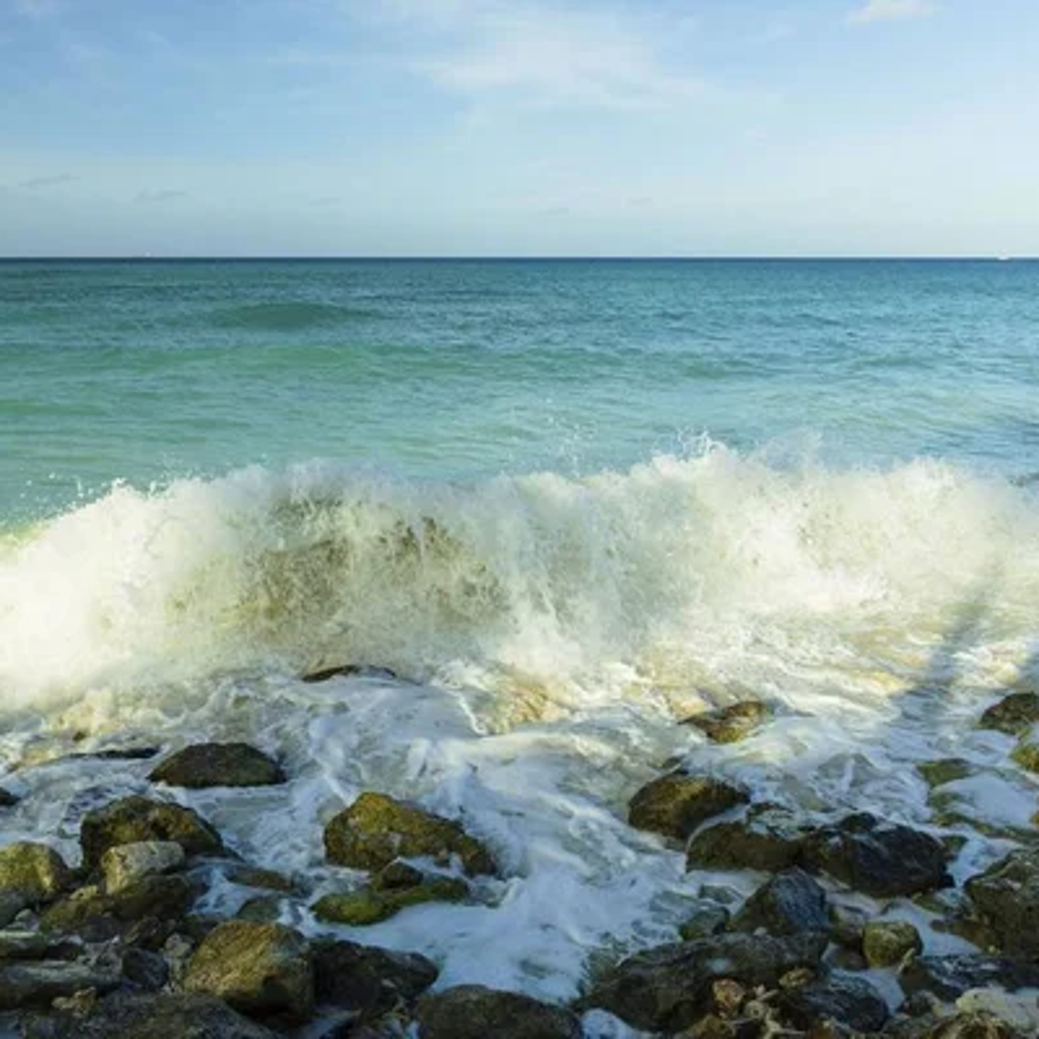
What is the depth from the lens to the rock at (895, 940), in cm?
473.4
